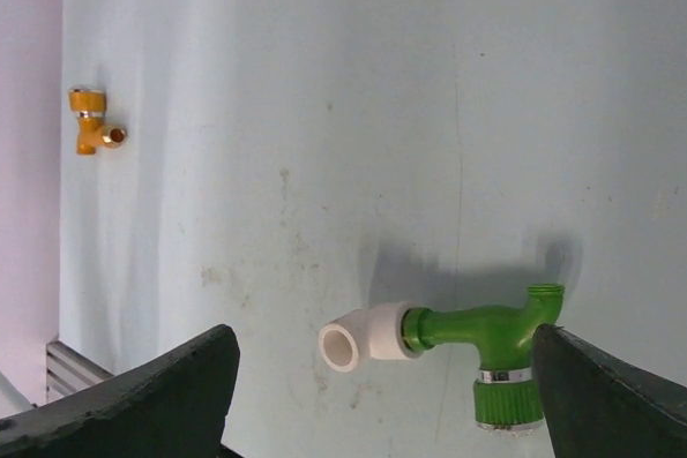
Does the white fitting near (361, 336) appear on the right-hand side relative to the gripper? no
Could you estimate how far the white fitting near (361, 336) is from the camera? 12.3 inches
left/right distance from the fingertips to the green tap right: 2.4 inches
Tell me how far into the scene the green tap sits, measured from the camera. 10.8 inches
